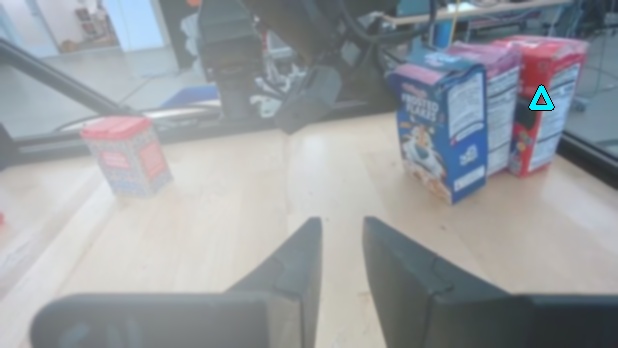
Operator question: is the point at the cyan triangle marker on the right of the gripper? Yes
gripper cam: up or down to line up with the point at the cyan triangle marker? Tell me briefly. Up from the camera's view.
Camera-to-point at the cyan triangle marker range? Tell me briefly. Somewhere near 10.4 in.
